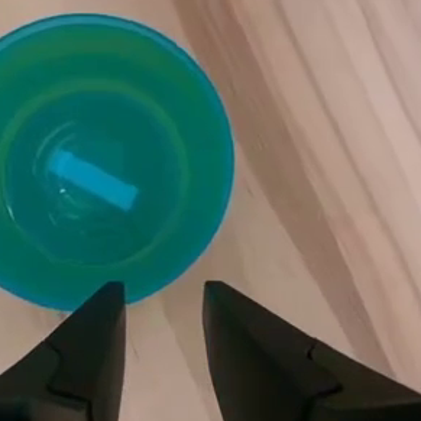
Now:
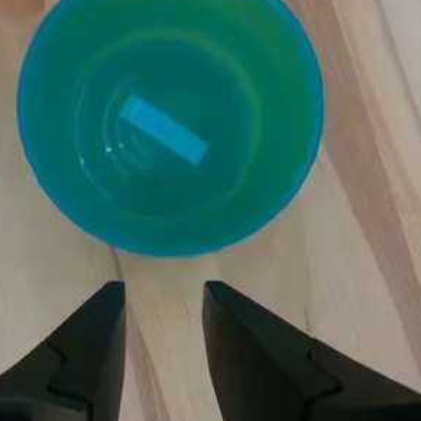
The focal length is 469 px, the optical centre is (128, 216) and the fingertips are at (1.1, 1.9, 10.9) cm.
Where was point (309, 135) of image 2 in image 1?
[225, 177]
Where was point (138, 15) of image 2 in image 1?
[52, 72]
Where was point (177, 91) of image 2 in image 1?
[103, 140]
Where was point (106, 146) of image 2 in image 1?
[38, 202]
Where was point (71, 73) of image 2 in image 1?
out of view
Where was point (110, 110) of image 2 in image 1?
[38, 165]
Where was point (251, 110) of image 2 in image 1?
[176, 152]
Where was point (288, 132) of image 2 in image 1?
[209, 173]
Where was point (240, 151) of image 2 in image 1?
[171, 192]
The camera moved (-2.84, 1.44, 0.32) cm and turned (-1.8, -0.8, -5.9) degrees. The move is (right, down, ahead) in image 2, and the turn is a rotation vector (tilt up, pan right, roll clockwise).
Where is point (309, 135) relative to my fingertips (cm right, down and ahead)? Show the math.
Match in image 1: (225, 177)
Lens distortion: small
Without the rotation = (225, 177) rotated by (1.8, 0.8, 5.9) degrees = (236, 173)
Shift in x = 236 − 309 = -73 px
Pixels from centre = 236 − 128 = 108 px
Depth = (focal length × move right − pixels from centre × move ahead) ÷ shift = (469 × (-2.84) − 108 × 0.32) ÷ (-73) = (-1331.96 − 34.56) ÷ (-73) = -1366.52 ÷ (-73) = 18.7 cm
Right of the camera = (x − centre x) × depth ÷ focal length = (309 − 128) × 18.7 ÷ 469 = 7.2 cm
Down from the camera = (y − centre y) × depth ÷ focal length = (135 − 216) × 18.7 ÷ 469 = -3.2 cm
Offset = (right, down, depth) − fingertips = (7.2, -3.2, 18.7) − (1.1, 1.9, 10.9) = (6.1, -5.1, 7.8) cm
If I closed now, would that point be between the fingertips? no
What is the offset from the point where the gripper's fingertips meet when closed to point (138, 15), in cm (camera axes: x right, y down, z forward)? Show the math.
Match in image 1: (52, 72)
Lens distortion: small
Without the rotation = (52, 72) rotated by (1.8, 0.8, 5.9) degrees = (74, 49)
Shift in x = 74 − 138 = -64 px
Pixels from centre = 74 − 128 = -54 px
Depth = (focal length × move right − pixels from centre × move ahead) ÷ shift = (469 × (-2.84) − (-54) × 0.32) ÷ (-64) = (-1331.96 − (-17.28)) ÷ (-64) = -1314.68 ÷ (-64) = 20.5 cm
Right of the camera = (x − centre x) × depth ÷ focal length = (138 − 128) × 20.5 ÷ 469 = 0.4 cm
Down from the camera = (y − centre y) × depth ÷ focal length = (15 − 216) × 20.5 ÷ 469 = -8.8 cm
Offset = (right, down, depth) − fingertips = (0.4, -8.8, 20.5) − (1.1, 1.9, 10.9) = (-0.7, -10.7, 9.6) cm
If I closed now, would that point be between the fingertips? no
